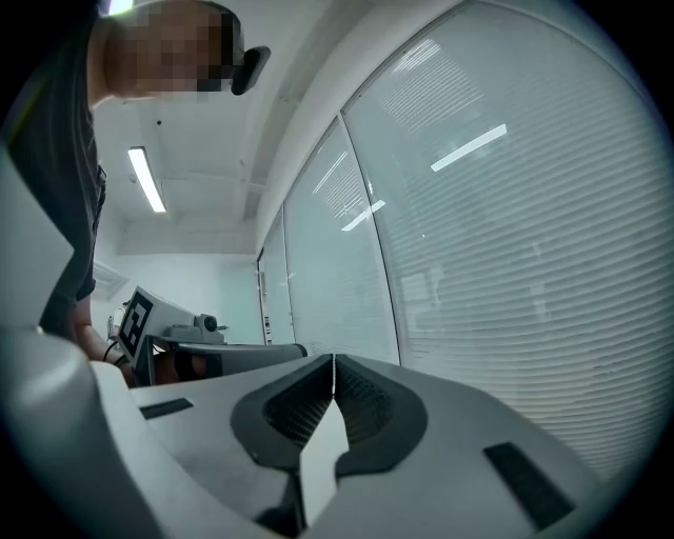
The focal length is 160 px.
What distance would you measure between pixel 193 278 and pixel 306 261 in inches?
112.42

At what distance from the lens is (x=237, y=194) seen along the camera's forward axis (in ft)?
8.35

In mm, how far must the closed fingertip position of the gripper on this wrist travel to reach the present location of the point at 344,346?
748

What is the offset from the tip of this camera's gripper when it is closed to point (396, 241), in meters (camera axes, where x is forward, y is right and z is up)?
(0.440, 0.219, 0.153)

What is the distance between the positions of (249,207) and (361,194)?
3.38 m

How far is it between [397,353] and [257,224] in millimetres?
3496

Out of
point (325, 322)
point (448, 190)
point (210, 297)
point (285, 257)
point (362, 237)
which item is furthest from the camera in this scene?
point (210, 297)

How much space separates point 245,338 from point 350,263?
3.01m

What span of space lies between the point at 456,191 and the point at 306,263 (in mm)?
969

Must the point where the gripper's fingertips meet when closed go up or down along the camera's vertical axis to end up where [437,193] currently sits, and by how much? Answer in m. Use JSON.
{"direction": "up", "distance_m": 0.287}

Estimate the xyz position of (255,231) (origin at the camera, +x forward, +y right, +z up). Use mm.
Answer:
(3407, -1907, 894)

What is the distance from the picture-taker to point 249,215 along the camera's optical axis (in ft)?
11.08

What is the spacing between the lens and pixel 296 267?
1.30 metres

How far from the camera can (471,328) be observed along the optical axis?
13.23 inches

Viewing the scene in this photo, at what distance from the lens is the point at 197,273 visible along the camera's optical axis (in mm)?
2496

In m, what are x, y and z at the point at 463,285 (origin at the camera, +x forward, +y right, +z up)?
(0.361, 0.340, -0.044)

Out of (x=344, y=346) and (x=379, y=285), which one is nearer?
(x=379, y=285)

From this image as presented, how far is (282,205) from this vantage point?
165.7 cm

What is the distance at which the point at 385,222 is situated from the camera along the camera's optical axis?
58.3 centimetres

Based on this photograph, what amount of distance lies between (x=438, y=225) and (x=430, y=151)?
0.860 feet

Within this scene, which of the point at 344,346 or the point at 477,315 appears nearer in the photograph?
the point at 477,315

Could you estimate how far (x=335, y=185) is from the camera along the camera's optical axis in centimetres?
85.7

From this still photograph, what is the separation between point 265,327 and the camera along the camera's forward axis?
9.598 ft

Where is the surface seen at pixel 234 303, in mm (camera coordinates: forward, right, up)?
(2768, -2021, -673)

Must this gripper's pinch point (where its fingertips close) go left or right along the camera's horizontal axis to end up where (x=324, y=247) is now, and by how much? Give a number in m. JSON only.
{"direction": "left", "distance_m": 0.067}

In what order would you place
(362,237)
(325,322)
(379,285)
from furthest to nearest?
(325,322) > (362,237) > (379,285)

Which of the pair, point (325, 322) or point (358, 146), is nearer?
point (358, 146)
